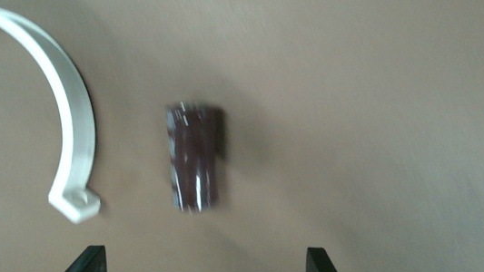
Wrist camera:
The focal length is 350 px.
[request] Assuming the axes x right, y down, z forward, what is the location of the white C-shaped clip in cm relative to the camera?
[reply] (-9.6, -0.8, 21.5)
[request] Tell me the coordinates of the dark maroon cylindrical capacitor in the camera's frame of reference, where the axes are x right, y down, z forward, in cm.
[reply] (-1.9, 1.3, 20.3)
